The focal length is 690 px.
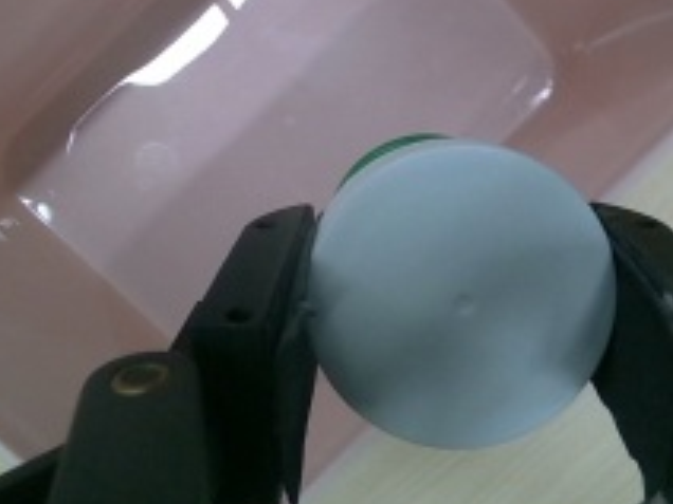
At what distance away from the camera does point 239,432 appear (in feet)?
0.249

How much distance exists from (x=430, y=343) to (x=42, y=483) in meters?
0.045

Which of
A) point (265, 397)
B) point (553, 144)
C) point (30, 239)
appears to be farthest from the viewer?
point (30, 239)

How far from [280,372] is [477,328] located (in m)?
0.026

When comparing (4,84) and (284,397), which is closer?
(284,397)

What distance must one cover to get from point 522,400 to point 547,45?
0.236m

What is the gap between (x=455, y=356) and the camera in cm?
8.7

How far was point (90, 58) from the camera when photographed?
0.279 m

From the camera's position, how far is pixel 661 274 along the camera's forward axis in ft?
0.256

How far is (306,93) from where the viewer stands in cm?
28.8

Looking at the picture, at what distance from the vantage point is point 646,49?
21.4 centimetres

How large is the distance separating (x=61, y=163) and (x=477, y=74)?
17.7 cm

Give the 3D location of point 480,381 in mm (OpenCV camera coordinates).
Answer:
(18, 16, 87)

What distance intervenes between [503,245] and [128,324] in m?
0.228

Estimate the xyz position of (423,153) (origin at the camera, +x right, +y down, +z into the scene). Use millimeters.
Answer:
(11, -12, 84)

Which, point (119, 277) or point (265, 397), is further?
point (119, 277)

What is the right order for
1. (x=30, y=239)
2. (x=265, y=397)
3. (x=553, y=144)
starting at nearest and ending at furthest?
(x=265, y=397) < (x=553, y=144) < (x=30, y=239)

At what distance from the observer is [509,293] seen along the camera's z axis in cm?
8.5

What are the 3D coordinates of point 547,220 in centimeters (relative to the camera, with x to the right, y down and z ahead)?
(2.7, -0.4, 8.5)

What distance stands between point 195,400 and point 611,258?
2.12 inches

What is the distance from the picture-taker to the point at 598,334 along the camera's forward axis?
8.7 cm

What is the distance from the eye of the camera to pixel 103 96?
283mm
